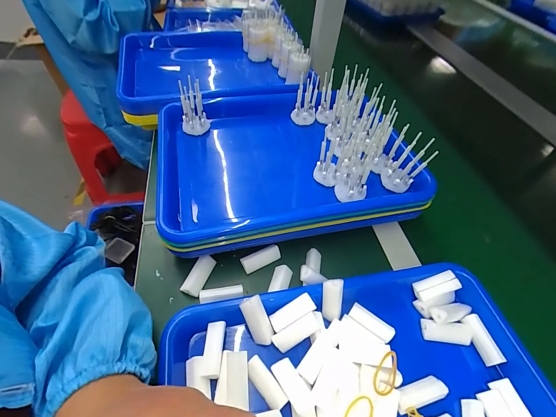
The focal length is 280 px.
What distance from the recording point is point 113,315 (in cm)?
22.3

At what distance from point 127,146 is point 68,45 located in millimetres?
306

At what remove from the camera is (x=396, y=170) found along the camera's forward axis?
1.177ft

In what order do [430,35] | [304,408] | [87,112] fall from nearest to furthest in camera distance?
1. [304,408]
2. [87,112]
3. [430,35]

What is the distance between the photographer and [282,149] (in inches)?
16.40

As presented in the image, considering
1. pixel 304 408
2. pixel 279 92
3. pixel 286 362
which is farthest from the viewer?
pixel 279 92

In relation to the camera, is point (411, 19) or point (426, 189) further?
point (411, 19)

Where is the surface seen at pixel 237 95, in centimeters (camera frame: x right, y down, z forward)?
(-6.4, -17.7, 44.2)

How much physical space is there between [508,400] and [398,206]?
0.657 feet

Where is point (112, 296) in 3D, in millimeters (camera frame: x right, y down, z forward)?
(-138, 74, 235)

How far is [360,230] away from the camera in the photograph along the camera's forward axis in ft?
1.189

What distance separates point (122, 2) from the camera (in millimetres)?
680

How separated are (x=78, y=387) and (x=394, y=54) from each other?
126.9 centimetres

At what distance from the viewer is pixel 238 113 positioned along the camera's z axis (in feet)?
1.466

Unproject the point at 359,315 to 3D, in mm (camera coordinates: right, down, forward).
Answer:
(84, 111, 292)

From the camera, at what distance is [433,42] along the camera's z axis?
1061 millimetres

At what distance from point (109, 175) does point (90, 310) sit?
122.2cm

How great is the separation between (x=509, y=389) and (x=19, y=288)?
17.00 inches

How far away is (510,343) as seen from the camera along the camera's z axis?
0.276m

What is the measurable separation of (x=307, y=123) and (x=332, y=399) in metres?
0.366

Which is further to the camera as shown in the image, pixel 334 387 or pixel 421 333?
pixel 421 333

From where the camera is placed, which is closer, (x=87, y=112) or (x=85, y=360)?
(x=85, y=360)

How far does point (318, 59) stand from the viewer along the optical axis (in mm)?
557
